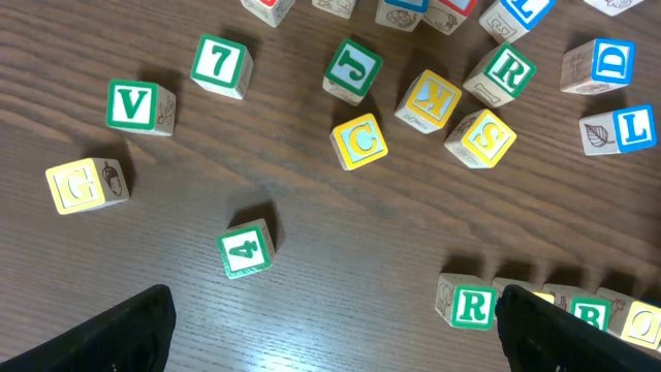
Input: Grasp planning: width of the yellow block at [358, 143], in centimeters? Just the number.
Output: 3.2
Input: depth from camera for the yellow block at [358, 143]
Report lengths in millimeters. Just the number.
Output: 222
